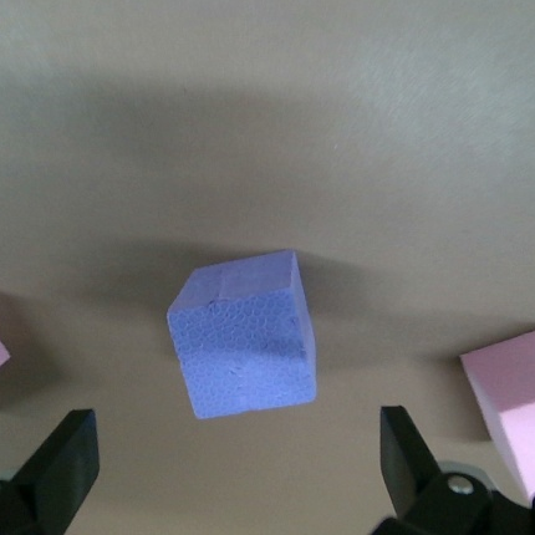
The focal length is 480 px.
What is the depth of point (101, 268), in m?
0.278
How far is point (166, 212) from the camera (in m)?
0.267
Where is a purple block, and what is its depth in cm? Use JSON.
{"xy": [239, 320], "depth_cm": 21.7}
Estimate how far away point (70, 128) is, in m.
0.258
